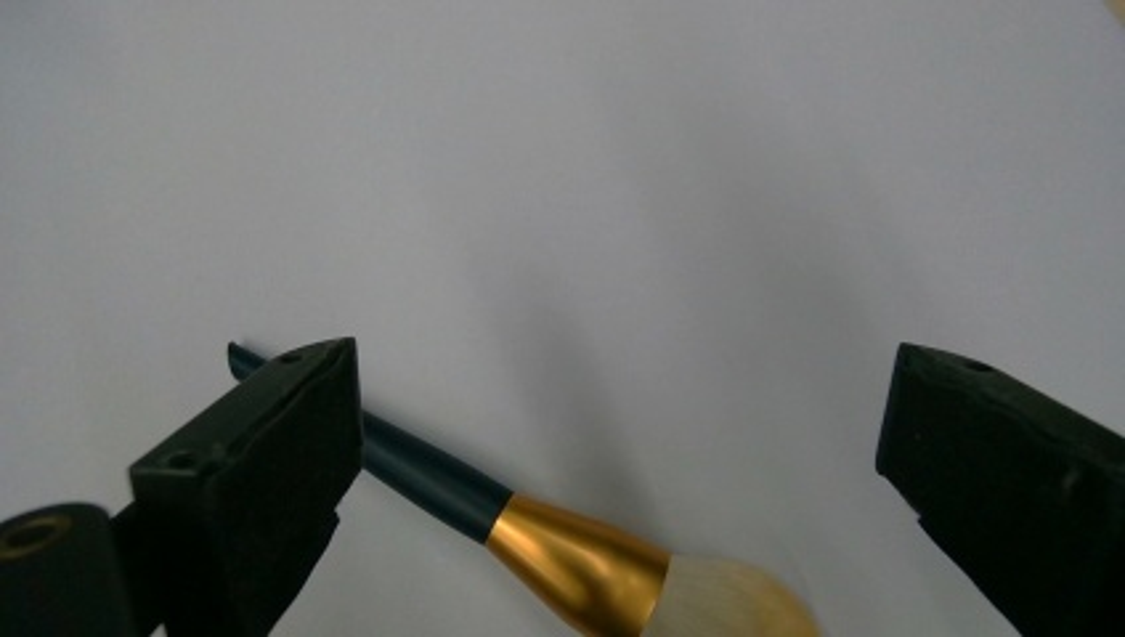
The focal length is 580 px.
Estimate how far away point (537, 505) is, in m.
0.164
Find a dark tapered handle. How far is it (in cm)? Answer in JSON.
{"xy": [436, 481], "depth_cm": 16.1}
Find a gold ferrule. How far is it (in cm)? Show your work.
Pixel: (593, 569)
Edge pixels: (493, 533), (653, 604)
Span in pixels = √((653 - 493)² + (604 - 533)²) = 175 px
True span ≈ 4.5 cm
Distance from the camera = focal length × true span / span in pixels = 580 × 4.5 / 175 = 14.9 cm
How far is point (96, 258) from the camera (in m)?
0.188
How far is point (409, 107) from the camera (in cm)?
20.5
